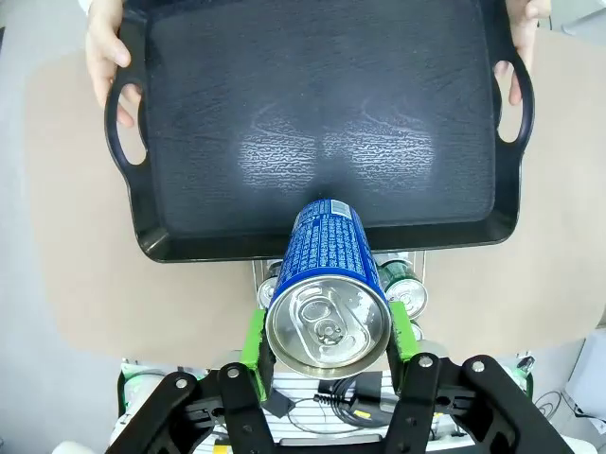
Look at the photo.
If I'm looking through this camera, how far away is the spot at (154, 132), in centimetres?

32.9 cm from the camera.

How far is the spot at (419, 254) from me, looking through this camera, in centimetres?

50.5 cm or so.

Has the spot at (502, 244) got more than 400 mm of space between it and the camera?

Yes

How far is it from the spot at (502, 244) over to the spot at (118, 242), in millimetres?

I get 643 mm.

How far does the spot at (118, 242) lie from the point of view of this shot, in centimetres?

Looks like 53.5 cm.

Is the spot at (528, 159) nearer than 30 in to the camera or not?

Yes

